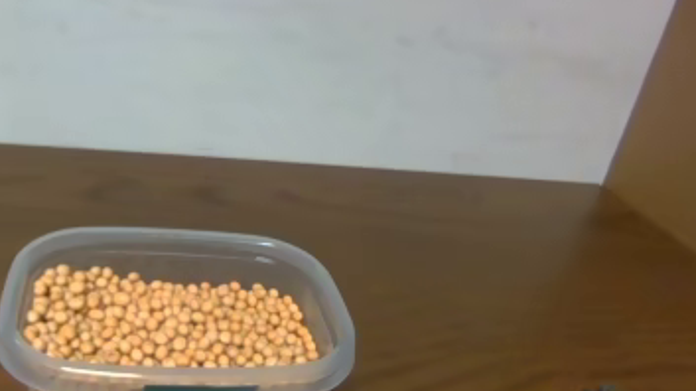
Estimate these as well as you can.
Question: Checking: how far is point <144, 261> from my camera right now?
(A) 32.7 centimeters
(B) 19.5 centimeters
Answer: (A)

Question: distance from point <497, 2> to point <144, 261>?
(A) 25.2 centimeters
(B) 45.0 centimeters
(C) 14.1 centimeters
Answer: (B)

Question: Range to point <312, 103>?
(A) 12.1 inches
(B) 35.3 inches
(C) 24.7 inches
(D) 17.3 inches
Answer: (C)

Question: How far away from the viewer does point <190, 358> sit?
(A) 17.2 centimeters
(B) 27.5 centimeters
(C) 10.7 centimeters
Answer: (B)

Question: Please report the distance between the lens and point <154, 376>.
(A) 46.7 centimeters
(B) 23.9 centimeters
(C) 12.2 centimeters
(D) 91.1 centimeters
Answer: (B)

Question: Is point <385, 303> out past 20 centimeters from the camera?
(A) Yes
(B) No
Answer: (A)

